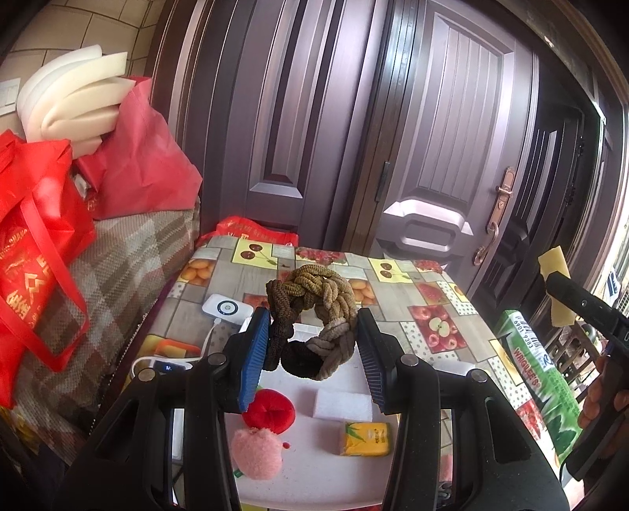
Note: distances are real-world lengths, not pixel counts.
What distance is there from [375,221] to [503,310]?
165.1cm

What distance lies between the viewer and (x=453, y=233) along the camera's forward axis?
39.29 inches

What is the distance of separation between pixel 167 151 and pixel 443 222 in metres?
1.08

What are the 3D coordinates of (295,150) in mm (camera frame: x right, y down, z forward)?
(-55, -389, 828)

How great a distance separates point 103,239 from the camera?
351mm

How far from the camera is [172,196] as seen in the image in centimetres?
49.9

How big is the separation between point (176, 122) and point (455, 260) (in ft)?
4.35

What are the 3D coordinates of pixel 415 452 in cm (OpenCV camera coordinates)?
(2.5, 4.8, 4.0)

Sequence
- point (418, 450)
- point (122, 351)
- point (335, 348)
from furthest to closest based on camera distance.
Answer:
point (122, 351)
point (335, 348)
point (418, 450)

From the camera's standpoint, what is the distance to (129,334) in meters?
0.41

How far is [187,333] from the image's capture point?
1.250ft

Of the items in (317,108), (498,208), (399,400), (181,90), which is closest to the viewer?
(399,400)

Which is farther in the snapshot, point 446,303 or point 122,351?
point 446,303

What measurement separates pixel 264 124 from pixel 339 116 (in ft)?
0.90

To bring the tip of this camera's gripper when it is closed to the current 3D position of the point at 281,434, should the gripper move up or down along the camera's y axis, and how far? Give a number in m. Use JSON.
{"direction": "down", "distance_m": 0.213}

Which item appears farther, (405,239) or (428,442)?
(405,239)

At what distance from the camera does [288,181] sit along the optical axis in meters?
0.89

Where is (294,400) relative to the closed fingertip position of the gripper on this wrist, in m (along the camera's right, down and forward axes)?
(-0.025, 0.185, 0.193)

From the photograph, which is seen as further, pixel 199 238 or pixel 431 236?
pixel 431 236

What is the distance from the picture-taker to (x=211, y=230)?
2.875ft

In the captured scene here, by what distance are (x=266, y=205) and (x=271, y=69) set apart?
0.54 metres

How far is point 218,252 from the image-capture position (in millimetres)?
613

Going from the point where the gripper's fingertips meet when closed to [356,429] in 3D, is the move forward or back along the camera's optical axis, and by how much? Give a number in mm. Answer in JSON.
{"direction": "forward", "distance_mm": 137}

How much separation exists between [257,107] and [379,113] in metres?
0.43

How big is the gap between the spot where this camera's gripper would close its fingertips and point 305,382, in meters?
0.28

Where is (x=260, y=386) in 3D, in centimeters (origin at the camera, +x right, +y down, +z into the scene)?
(-7.8, 20.0, 33.0)

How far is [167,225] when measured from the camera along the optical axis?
51.3 cm
